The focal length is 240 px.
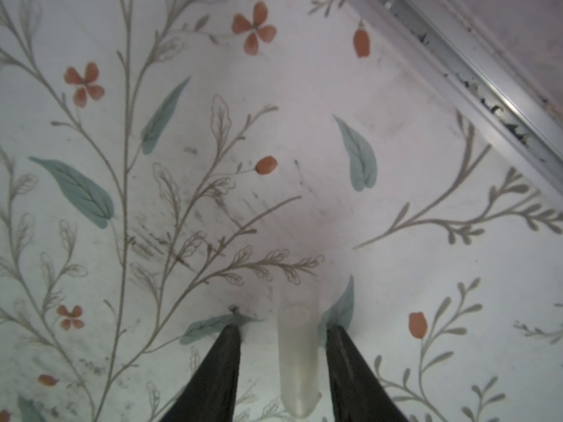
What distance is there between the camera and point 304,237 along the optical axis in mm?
90

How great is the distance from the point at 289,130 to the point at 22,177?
103mm

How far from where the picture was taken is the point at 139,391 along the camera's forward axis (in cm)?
10.6

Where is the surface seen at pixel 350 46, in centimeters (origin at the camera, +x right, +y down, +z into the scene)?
(2.3, -5.2, 7.8)

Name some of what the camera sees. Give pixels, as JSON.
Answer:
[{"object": "clear cap", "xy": [297, 351]}]

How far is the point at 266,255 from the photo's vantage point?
3.63 inches

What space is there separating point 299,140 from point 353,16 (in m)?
0.041

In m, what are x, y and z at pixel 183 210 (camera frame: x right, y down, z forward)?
(-0.037, 0.000, 0.090)

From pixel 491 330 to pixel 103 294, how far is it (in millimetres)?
158

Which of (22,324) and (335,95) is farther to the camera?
(22,324)

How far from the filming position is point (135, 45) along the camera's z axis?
0.263ft

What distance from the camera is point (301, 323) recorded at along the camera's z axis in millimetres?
94

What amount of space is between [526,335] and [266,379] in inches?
4.21

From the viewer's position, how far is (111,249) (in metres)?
0.094

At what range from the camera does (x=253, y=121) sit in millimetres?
83

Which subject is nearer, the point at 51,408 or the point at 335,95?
the point at 335,95

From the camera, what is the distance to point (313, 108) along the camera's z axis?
3.22 inches
